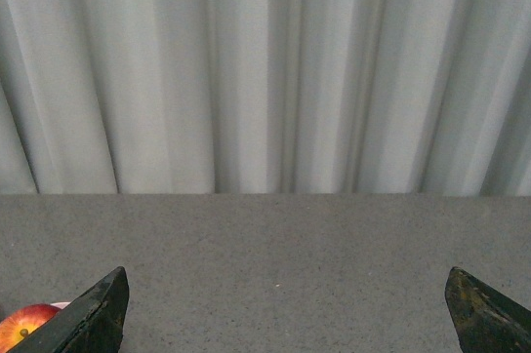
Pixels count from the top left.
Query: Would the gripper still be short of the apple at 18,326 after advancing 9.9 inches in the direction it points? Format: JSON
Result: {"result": false}
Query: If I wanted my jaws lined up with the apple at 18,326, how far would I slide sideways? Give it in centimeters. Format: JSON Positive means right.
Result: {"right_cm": -21.0}
